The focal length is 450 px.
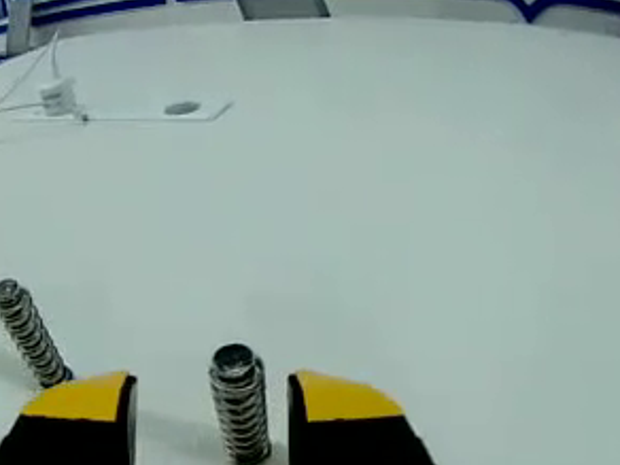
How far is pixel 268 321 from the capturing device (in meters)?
0.21

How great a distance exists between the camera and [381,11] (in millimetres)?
1910

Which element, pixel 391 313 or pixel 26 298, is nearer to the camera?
pixel 26 298

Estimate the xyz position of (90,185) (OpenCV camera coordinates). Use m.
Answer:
(-0.171, -0.034, 0.318)

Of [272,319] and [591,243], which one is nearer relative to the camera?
[272,319]

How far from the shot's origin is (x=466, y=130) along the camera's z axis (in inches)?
14.95

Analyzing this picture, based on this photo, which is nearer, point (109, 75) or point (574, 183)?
point (574, 183)

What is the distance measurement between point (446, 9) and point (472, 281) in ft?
6.58

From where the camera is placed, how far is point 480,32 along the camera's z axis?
75.4cm

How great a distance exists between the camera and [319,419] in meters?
0.09

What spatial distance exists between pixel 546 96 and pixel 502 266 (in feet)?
1.07

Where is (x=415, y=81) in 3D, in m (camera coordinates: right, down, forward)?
(0.130, -0.172, 0.500)

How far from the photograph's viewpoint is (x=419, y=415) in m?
0.16

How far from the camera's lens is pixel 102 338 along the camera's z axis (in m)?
0.19

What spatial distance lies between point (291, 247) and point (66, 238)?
0.481ft

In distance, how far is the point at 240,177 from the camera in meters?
0.32

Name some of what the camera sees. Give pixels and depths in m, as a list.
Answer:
- end spring (238,408): 0.123 m

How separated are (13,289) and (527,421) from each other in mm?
203
